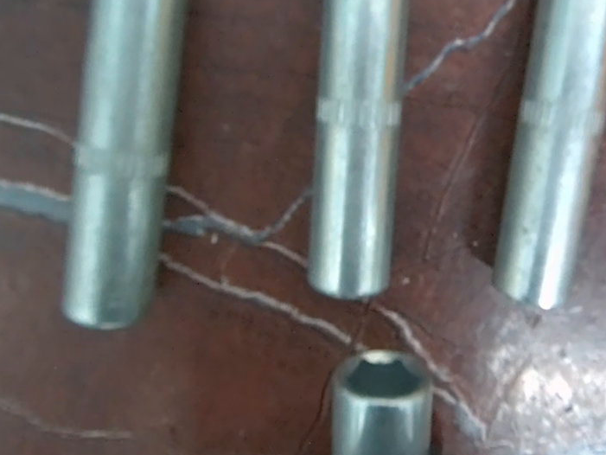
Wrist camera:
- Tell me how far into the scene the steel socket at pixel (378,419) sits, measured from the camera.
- 0.085 m.
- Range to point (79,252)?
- 0.084 m.
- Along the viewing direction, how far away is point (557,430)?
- 0.098 m.
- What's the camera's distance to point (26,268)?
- 0.096 m.
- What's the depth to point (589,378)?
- 0.096 m.
